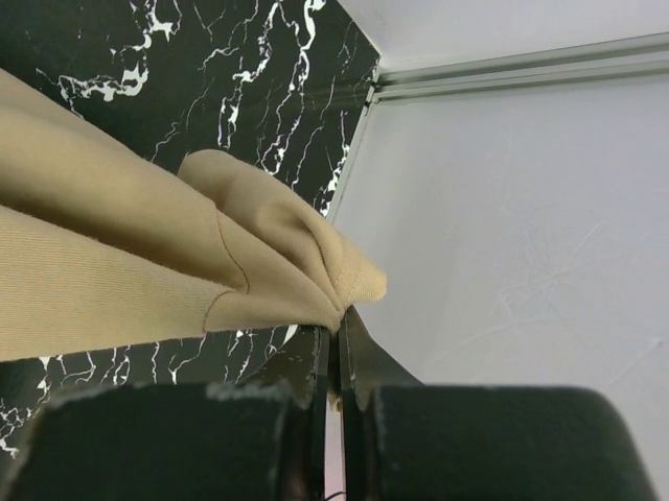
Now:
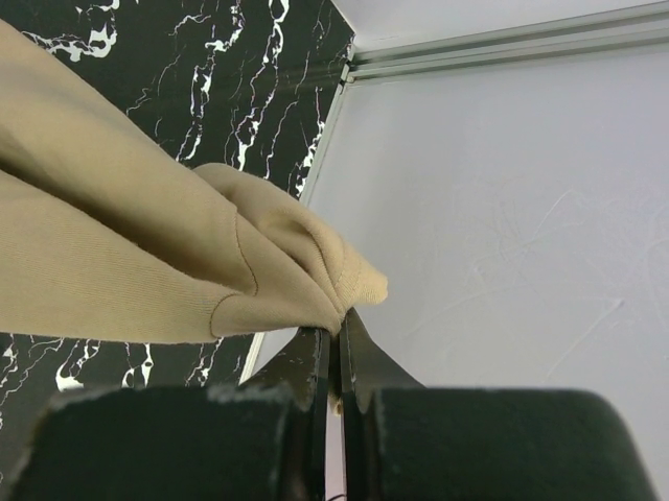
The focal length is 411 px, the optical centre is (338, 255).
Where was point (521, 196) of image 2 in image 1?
[551, 225]
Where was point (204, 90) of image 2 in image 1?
[231, 120]
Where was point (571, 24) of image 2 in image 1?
[605, 48]
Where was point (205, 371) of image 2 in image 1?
hidden
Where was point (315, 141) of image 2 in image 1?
[339, 165]
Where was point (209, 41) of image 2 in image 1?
[237, 72]
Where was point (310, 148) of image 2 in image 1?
[335, 172]
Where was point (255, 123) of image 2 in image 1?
[281, 150]
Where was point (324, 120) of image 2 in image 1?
[349, 143]
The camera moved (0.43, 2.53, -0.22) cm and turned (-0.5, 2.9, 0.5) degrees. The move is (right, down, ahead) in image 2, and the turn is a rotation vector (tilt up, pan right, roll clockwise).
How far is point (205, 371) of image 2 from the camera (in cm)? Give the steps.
Match in image 1: hidden, so can't triangulate
Depth by eye ≈ 43.2 cm
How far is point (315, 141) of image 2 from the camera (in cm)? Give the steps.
Match in image 1: (339, 165)
Lens distortion: small
Without the rotation = (339, 165) rotated by (0.5, -2.9, -0.5) degrees = (317, 161)
Disparity in y = 161 − 141 = 20 px
Pixels from centre = 161 − 255 = -94 px
Depth = (focal length × move down − pixels from centre × move ahead) / disparity = (411 × 2.53 − (-94) × (-0.22)) / 20 = (1039.83 − 20.68) / 20 = 1019.15 / 20 = 51.0 cm
